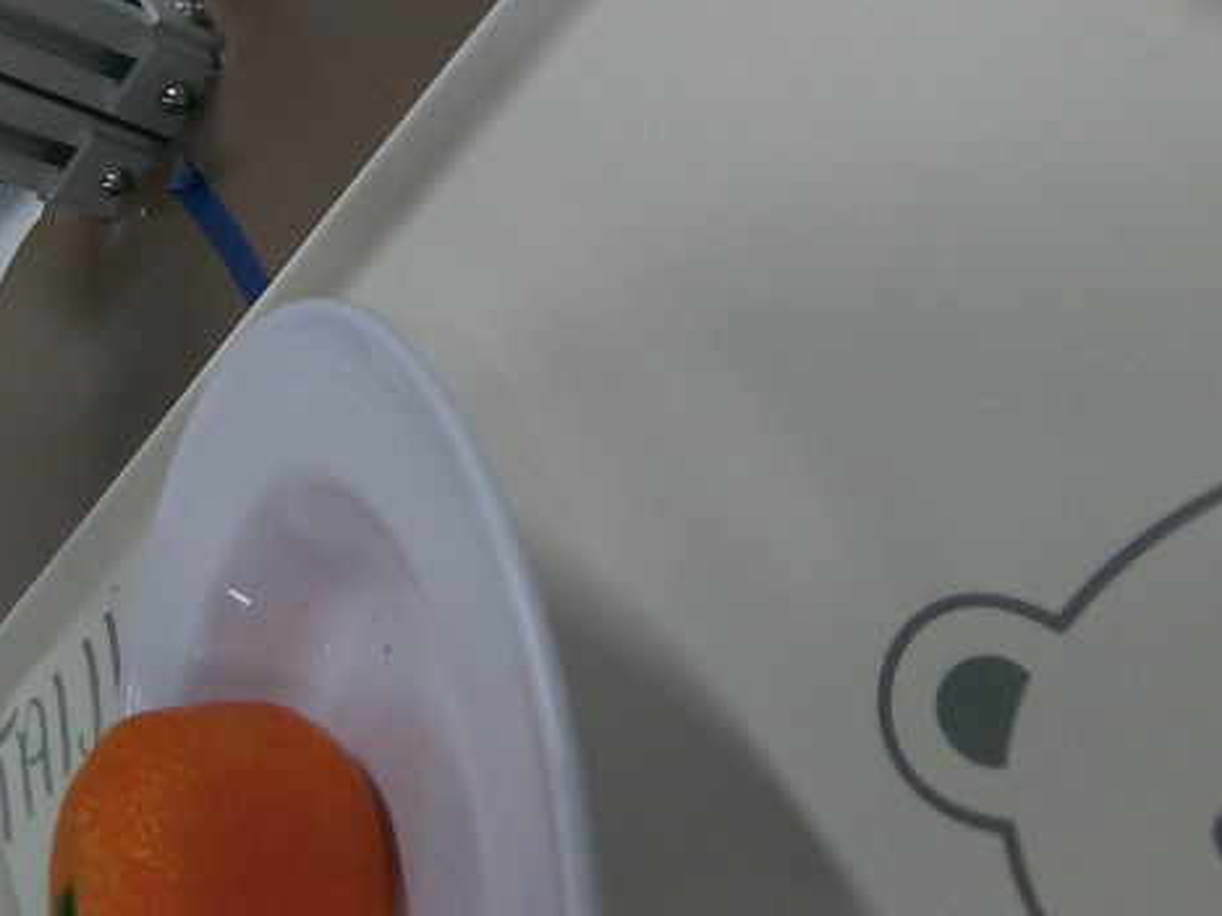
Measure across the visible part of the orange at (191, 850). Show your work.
Actual size ~ 5.8 cm
Endpoints: (53, 850), (391, 850)
Apparent size = 391 - 53 = 338 px
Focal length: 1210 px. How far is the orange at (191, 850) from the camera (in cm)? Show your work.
Depth = focal length * actual size / apparent size = 1210 * 5.8 / 338 = 20.8 cm
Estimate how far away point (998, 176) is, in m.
0.193
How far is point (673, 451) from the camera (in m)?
0.223
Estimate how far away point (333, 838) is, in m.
0.212
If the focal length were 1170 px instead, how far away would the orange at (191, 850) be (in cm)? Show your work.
Depth = focal length * actual size / apparent size = 1170 * 5.8 / 338 = 20.1 cm
